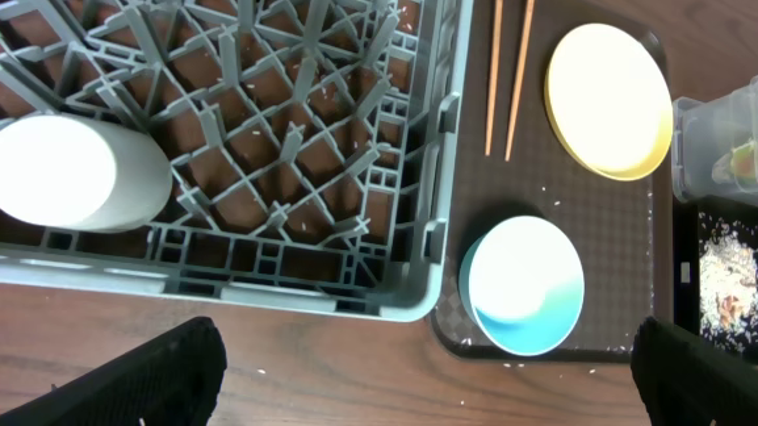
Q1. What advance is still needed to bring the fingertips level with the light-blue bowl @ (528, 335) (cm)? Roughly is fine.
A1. 22 cm more.

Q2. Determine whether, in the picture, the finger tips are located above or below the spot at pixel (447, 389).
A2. The finger tips appear above the spot at pixel (447, 389) in the picture.

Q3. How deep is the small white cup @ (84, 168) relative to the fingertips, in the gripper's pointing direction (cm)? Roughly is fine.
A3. About 13 cm, forward only.

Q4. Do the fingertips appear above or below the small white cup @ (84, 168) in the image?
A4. In the image, the fingertips are below the small white cup @ (84, 168).

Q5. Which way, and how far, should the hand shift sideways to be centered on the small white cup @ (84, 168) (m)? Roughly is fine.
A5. Close to 0.18 m to the left.

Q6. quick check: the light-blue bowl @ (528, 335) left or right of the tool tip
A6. Right, no doubt.

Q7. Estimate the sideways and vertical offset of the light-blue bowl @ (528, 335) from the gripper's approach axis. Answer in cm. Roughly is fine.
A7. Shift 10 cm to the right and 22 cm down.

